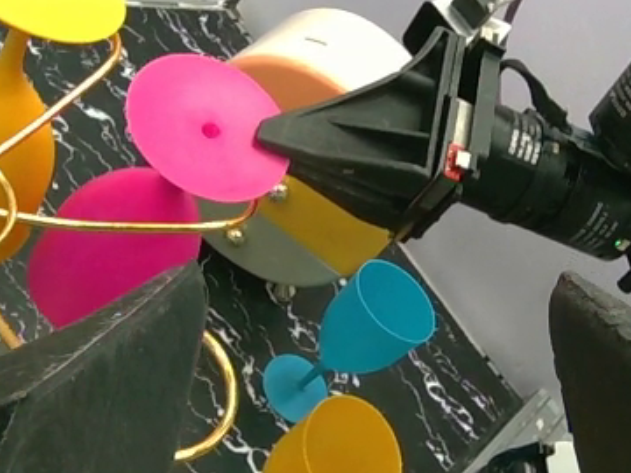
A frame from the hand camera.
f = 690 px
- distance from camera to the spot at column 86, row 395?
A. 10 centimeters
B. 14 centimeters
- A.
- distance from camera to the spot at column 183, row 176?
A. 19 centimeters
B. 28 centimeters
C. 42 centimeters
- B.
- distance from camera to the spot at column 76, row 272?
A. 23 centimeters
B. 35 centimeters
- B.
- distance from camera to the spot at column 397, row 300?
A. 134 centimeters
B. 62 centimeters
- B.
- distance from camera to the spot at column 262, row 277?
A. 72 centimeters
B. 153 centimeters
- A.
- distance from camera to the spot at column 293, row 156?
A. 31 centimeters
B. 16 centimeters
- A.
